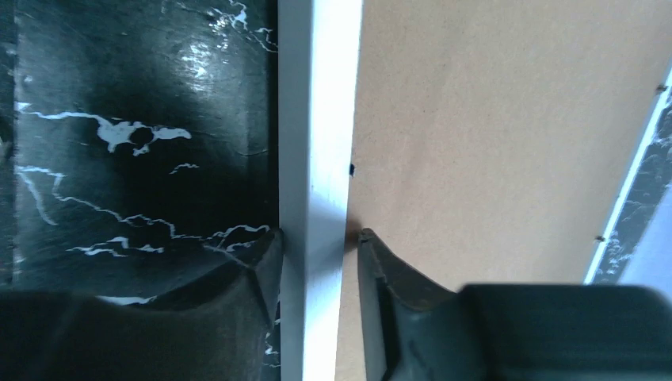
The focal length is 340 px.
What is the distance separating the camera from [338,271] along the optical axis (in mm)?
145

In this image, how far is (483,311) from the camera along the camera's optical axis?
0.107 ft

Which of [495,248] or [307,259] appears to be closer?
[307,259]

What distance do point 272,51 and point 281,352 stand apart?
0.439ft

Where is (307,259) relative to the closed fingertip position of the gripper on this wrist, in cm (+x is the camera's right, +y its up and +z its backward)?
(-0.3, -0.8, 1.5)

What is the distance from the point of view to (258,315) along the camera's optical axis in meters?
0.097

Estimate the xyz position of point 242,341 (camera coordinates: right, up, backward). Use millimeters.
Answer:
(-22, -34, -80)

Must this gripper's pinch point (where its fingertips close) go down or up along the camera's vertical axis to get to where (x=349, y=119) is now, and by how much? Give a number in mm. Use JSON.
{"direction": "up", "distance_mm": 44}

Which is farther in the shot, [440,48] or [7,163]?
[440,48]

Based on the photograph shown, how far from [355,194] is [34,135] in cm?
11.1

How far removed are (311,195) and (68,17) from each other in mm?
86

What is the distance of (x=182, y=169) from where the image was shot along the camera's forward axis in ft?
0.397

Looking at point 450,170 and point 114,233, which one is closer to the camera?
point 114,233

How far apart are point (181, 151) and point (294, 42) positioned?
0.053 meters

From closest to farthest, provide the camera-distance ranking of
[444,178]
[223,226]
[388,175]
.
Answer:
[223,226]
[388,175]
[444,178]

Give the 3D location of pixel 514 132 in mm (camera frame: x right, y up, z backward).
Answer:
(105, 36, -201)

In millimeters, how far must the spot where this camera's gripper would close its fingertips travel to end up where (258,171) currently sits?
37

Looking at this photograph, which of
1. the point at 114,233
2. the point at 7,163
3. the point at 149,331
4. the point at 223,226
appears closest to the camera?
the point at 149,331

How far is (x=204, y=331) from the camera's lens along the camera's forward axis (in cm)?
5.8

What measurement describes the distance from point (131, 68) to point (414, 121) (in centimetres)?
11.1

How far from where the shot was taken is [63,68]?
0.095 metres

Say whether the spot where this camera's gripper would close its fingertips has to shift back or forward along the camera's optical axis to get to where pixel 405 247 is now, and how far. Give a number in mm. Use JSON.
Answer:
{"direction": "forward", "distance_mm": 38}

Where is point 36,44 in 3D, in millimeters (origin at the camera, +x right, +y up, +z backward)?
(-80, 39, -90)

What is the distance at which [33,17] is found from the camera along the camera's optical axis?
8.8 centimetres

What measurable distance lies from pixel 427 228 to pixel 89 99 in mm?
159

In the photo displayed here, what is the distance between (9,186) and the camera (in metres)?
0.098

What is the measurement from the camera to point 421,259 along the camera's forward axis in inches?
7.81
